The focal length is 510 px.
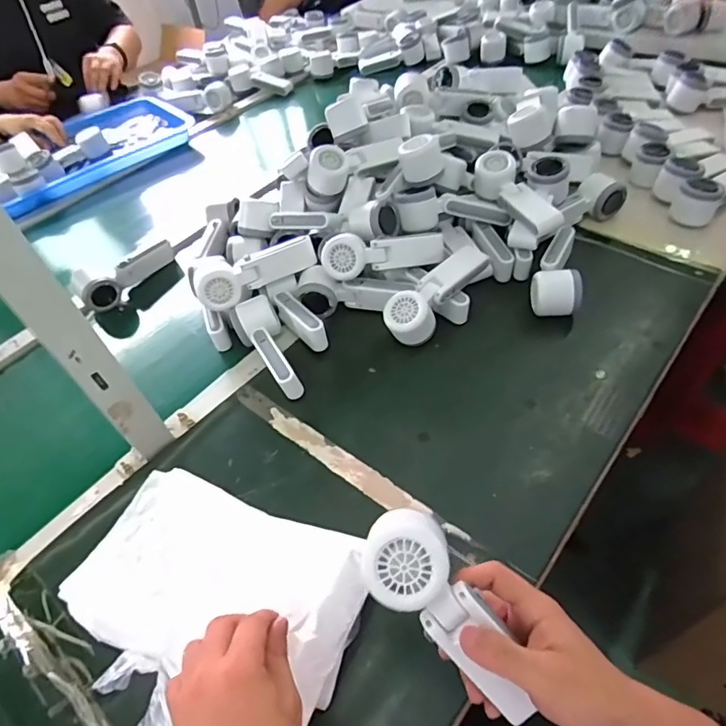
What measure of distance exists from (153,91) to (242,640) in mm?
1442

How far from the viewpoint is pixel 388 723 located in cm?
40.5

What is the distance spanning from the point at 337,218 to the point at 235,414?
336 mm

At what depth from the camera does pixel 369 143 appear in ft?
2.689

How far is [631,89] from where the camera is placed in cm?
99.4

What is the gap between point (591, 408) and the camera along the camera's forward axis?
0.575m

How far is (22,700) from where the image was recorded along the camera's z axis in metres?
0.452

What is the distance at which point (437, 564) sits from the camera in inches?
13.10

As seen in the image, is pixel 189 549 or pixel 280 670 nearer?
pixel 280 670

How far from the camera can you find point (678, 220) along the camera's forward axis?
0.768 meters

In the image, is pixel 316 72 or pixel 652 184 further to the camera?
pixel 316 72

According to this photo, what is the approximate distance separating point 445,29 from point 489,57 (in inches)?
6.56

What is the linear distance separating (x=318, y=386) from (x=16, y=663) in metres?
0.401

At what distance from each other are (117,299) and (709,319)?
116.0 centimetres

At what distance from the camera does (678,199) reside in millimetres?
764

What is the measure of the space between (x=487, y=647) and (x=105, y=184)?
118.9cm

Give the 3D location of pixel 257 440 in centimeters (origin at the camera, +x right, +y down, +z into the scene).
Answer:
(-12.5, 9.1, 59.9)

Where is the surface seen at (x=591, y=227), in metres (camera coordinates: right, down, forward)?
(0.359, -0.213, 0.804)

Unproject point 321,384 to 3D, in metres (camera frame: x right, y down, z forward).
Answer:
(-0.053, 0.028, 0.646)

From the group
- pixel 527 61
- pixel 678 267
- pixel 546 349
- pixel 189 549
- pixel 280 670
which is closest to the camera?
pixel 280 670

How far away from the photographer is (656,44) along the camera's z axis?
112.3 cm

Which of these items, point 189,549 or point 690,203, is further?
point 690,203

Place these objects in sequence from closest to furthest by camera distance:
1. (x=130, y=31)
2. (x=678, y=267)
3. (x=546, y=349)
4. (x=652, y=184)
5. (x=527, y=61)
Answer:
(x=546, y=349) → (x=678, y=267) → (x=652, y=184) → (x=527, y=61) → (x=130, y=31)
